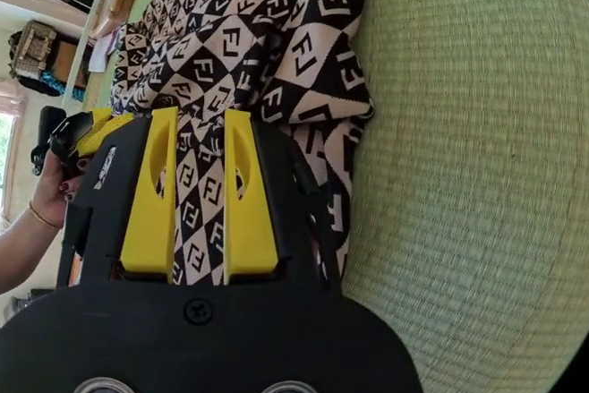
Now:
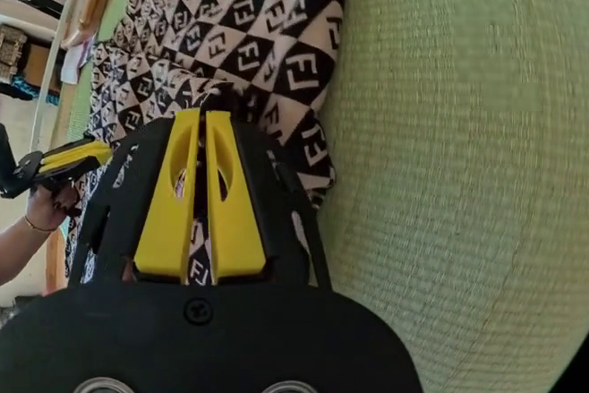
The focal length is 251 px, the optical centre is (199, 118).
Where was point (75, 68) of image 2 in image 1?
[103, 56]
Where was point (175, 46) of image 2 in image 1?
[203, 10]
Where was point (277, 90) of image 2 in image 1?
[309, 22]
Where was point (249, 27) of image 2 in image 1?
out of view
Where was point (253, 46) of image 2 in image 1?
out of view
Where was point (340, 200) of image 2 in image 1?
[381, 135]
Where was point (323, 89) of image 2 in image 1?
[355, 19]
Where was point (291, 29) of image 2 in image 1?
out of view
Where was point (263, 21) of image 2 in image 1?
out of view
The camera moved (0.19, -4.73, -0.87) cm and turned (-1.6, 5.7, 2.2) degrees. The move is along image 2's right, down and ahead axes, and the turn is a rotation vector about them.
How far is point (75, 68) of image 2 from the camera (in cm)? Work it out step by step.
Same point in image 1: (103, 56)
Lens distortion: too large to triangulate
Depth: about 72.7 cm
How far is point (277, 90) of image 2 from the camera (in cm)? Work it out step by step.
Same point in image 1: (309, 22)
Lens distortion: too large to triangulate
Depth: about 15.0 cm
